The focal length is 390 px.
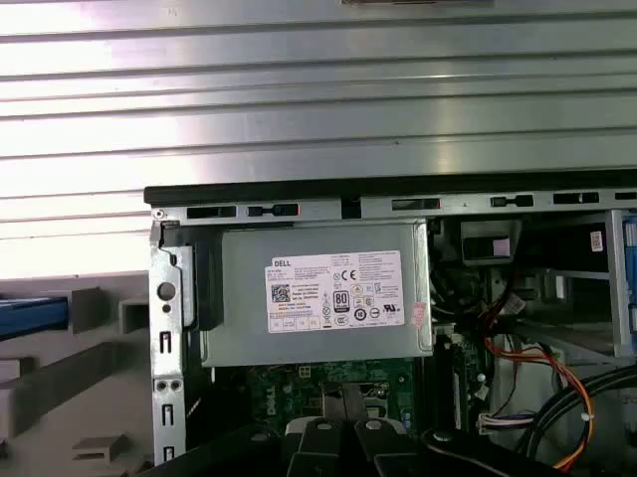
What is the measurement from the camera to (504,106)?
1.287 ft

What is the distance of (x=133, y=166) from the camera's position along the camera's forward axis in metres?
0.380

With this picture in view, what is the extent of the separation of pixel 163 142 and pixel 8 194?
158 millimetres

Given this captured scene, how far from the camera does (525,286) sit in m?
0.367

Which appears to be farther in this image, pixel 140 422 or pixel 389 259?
pixel 140 422

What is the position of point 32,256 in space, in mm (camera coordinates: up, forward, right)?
(-13, 376, -277)

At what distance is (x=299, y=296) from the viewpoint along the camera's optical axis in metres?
0.223

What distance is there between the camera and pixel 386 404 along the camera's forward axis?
357 mm

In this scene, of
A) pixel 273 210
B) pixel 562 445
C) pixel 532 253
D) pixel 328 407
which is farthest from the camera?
pixel 562 445

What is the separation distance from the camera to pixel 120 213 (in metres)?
0.379

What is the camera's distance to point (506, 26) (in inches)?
15.50

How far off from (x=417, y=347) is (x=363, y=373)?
0.150 metres

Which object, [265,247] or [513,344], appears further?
[513,344]

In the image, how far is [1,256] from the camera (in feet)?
1.230

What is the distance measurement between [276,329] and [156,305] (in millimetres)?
65

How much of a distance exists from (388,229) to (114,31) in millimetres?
351

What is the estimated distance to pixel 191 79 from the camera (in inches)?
15.12

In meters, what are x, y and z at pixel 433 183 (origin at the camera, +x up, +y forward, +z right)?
(0.033, 0.215, 0.062)

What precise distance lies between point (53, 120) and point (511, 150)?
452 mm

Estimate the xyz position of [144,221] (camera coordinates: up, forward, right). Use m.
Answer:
(0.022, 0.379, -0.168)

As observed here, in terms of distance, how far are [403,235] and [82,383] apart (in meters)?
0.281

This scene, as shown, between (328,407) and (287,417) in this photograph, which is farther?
(287,417)

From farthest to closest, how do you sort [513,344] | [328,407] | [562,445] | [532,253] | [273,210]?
[562,445]
[513,344]
[532,253]
[273,210]
[328,407]
